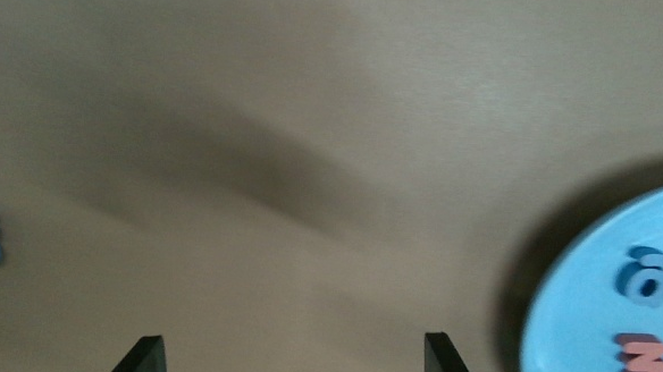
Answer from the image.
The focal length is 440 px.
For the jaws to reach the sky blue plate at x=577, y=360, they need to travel 0.17 metres right, 0.06 metres down and 0.09 metres forward.
